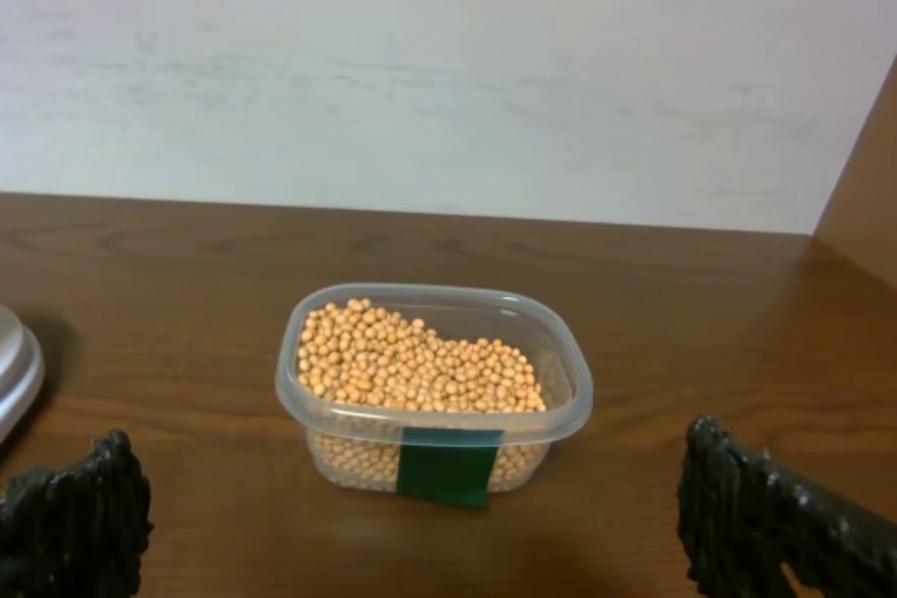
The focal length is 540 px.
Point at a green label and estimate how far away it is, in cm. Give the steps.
Location: (446, 472)
Edge pixels: (401, 459), (490, 470)
Span in the image = sqrt((490 - 401)**2 + (470 - 459)**2) = 90 px
Real span ~ 4.5 cm
Distance from the camera = focal length * real span / span in the image = 540 * 4.5 / 90 = 27.0 cm
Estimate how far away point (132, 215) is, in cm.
57.0
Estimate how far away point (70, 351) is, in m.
0.375
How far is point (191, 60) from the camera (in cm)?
53.0
